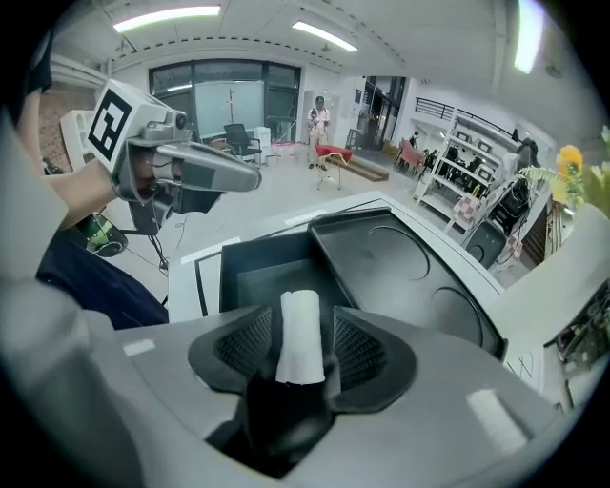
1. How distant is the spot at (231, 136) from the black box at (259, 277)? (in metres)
3.260 m
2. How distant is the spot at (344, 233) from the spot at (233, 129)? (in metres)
3.387 m
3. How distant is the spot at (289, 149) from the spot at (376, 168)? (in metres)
2.263 m
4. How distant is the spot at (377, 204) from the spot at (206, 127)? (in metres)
4.072 m
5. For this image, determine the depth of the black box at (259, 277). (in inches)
7.1 in
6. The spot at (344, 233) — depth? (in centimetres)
16.1 cm
